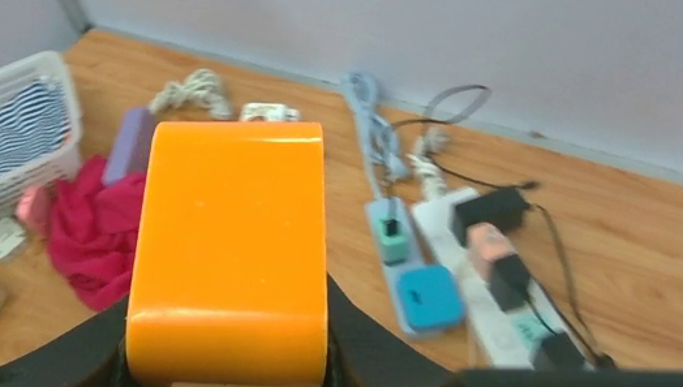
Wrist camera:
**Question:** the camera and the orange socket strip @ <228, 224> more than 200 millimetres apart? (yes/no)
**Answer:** no

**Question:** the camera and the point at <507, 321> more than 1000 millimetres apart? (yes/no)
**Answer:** no

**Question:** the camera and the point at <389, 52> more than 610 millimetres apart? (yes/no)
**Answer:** yes

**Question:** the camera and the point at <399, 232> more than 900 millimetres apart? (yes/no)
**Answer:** no

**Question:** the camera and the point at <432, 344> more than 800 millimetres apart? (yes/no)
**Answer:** no

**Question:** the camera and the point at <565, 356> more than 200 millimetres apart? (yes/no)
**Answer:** yes

